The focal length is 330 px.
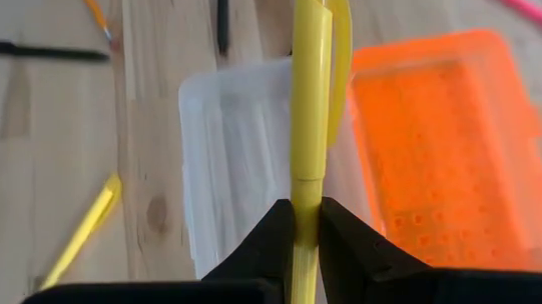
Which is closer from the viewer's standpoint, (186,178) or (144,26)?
(186,178)

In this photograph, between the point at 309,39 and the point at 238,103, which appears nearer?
the point at 309,39

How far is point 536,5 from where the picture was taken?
11.75 inches

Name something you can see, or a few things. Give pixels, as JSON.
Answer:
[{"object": "clear tray", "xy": [235, 146]}]

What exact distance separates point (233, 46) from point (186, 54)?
4.6 centimetres

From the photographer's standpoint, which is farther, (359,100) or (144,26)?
(144,26)

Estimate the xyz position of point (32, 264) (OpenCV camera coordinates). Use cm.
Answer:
(-20.3, 9.6, 27.3)

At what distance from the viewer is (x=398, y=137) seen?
275 millimetres

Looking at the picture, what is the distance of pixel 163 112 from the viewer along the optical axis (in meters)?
0.30

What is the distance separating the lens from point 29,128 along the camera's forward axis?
30.3 cm

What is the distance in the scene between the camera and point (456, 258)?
250 millimetres

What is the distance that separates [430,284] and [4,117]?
1.265 ft

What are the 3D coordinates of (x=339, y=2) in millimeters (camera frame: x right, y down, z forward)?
(19, -42, 90)

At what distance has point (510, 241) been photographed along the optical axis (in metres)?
0.25

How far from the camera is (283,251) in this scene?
6.8cm

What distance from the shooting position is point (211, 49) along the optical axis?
1.017 ft

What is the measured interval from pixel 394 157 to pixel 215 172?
15.2 centimetres

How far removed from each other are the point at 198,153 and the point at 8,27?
24.5 cm
